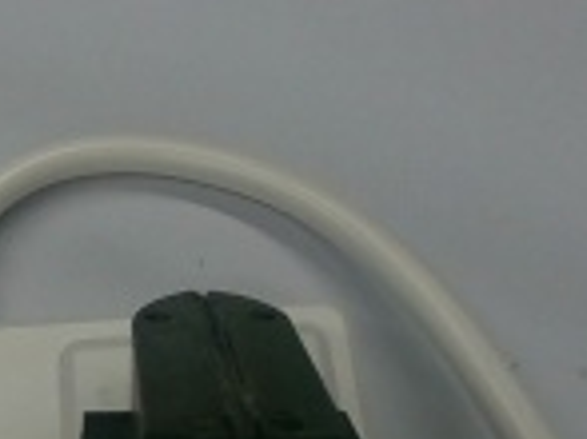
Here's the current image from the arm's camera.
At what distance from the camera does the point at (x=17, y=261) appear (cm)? The point at (x=17, y=261) sits about 14.9 cm away.
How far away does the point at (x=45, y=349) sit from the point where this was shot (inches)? It's 4.7 in away.
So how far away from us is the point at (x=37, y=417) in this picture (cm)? About 11.4 cm.
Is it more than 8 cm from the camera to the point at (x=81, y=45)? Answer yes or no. yes
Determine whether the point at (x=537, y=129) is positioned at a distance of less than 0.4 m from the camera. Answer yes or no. yes
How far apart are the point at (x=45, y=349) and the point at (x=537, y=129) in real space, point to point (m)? Just about 0.108 m.
